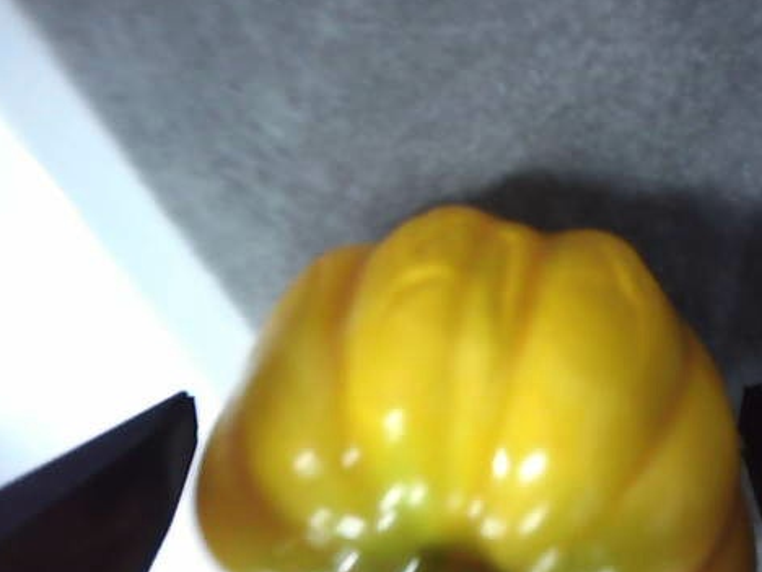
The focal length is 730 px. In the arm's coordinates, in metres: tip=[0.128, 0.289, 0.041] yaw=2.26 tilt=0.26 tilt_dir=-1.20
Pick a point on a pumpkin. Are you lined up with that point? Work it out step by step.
Pumpkin: pixel (479, 419)
Going straight down, the gripper lands at: (473, 413)
Gap right in the image ≈ 0.008 m
Gap up in the image ≈ 0.019 m
Image right, in the arm's axes = (cos(yaw), sin(yaw)) = (cos(2.26), sin(2.26)) = (-0.636, 0.772)
Image up, in the arm's axes = (-sin(yaw), cos(yaw)) = (-0.772, -0.636)
Move = gap right × image right + gap up × image up = 0.008 × (-0.636, 0.772) + 0.019 × (-0.772, -0.636) = (-0.020, -0.006) m
Target = tip + move = (0.128, 0.289) + (-0.020, -0.006) = (0.108, 0.283) m
Length of the move = √((-0.020)² + (-0.006)²) = 0.021 m
Lined up (within 0.02 m)? 0.021 ≥ 0.02, so no
